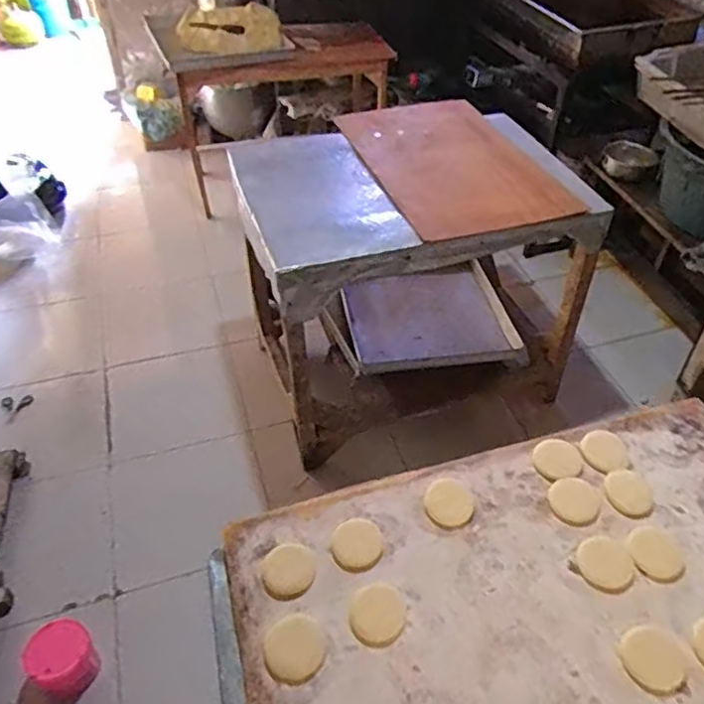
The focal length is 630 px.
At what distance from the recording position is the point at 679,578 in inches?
24.22

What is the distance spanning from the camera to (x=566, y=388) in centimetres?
248.2

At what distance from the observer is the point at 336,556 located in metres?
0.645

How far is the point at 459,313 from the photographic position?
2020mm

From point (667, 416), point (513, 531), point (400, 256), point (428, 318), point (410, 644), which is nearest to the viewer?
point (410, 644)

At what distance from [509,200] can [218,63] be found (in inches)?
65.73

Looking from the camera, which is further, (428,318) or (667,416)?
(428,318)

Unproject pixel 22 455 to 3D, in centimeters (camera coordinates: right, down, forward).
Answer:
(-91.4, 28.7, 183.1)

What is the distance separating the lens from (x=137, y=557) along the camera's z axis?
1.685m

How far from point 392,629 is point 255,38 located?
2518 mm

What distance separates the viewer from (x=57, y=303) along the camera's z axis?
8.072ft

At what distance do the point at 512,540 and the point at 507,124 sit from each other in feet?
5.007

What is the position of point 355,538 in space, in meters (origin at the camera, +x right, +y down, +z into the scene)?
(0.006, 0.195, 0.659)

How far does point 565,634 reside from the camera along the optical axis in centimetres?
58.9

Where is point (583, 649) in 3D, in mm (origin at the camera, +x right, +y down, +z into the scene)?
(218, 279, 577)

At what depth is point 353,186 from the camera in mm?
1592

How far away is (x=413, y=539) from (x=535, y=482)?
0.520 ft

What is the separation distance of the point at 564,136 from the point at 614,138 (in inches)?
7.12

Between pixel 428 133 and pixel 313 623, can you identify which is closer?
pixel 313 623

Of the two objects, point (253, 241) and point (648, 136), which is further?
point (648, 136)

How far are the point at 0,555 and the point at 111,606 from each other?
1.053 feet

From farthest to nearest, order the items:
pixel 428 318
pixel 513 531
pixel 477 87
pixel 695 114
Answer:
1. pixel 477 87
2. pixel 428 318
3. pixel 695 114
4. pixel 513 531

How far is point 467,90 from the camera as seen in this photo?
252.6 centimetres
